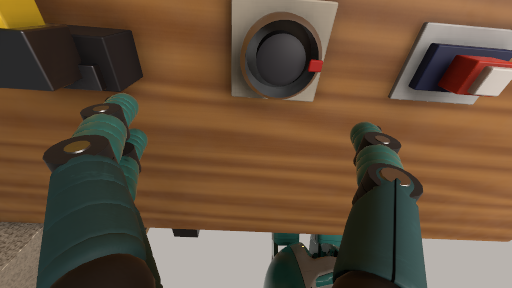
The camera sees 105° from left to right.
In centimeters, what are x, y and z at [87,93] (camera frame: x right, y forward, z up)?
(-23.2, 27.3, 6.9)

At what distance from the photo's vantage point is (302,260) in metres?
0.625

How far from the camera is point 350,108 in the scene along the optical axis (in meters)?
0.287

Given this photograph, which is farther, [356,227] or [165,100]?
[165,100]

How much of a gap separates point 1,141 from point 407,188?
20.78 inches

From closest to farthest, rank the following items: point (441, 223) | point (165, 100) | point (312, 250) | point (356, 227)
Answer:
point (356, 227) < point (165, 100) < point (441, 223) < point (312, 250)

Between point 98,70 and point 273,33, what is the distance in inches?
7.06

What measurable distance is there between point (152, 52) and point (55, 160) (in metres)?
0.226

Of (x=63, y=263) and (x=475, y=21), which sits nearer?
(x=63, y=263)

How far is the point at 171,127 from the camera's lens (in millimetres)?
305

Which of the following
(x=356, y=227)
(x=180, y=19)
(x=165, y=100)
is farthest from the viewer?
(x=165, y=100)

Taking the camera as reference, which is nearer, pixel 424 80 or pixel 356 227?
pixel 356 227

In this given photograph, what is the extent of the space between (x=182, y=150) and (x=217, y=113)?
0.095 metres

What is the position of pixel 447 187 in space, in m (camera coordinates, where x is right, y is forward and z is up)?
(0.372, 0.386, -0.085)

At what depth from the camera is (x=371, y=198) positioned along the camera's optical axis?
0.233 feet

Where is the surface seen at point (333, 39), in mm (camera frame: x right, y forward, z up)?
(92, 235, 124)

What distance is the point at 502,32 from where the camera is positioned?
0.734ft

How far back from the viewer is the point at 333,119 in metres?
0.298

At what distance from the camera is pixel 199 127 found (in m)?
0.305

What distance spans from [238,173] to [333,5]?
27.6 cm

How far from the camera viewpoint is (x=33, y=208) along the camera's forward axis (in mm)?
422

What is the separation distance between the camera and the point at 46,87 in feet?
0.544

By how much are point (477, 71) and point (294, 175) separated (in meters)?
0.262
